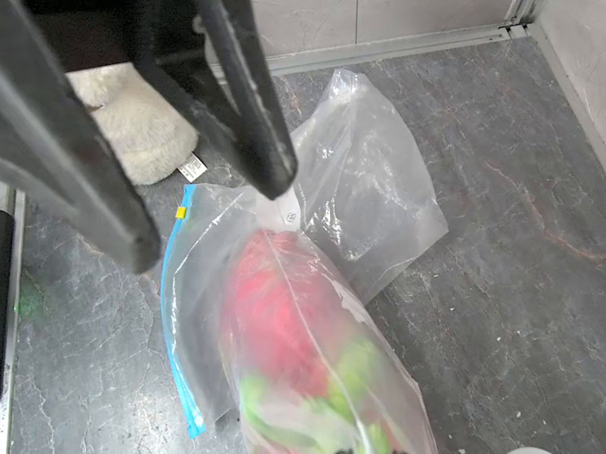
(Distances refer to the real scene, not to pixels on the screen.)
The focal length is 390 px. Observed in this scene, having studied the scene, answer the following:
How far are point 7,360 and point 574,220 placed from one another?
628 mm

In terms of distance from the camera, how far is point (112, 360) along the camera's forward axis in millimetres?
424

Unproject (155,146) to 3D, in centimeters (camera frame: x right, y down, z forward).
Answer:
(-15.4, -8.0, 46.6)

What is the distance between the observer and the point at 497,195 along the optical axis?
1.463 ft

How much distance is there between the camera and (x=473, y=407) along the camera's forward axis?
1.167 feet

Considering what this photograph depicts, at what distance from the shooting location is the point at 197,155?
20.18 inches

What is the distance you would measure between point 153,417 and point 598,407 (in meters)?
0.45

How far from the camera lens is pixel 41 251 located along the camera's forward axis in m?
0.48

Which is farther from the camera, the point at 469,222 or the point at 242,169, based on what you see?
the point at 469,222

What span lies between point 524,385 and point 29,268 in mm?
536

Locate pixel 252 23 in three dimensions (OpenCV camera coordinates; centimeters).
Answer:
(-1.1, -4.6, 10.1)

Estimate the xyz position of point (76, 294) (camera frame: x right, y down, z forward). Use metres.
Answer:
(-0.230, 0.068, 0.456)

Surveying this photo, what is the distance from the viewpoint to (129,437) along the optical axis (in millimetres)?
392

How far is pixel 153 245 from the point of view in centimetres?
9.1

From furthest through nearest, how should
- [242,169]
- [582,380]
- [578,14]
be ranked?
[578,14] > [582,380] > [242,169]

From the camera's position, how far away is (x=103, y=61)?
133mm

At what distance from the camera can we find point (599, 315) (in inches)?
14.65

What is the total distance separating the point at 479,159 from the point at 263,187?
43.7 centimetres

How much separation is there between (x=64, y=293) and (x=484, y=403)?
1.475 ft

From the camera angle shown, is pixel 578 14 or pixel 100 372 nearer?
pixel 100 372

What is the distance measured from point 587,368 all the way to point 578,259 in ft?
0.39

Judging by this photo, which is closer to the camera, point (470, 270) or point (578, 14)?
point (470, 270)

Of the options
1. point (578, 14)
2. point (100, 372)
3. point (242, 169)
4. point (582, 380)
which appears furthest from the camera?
point (578, 14)
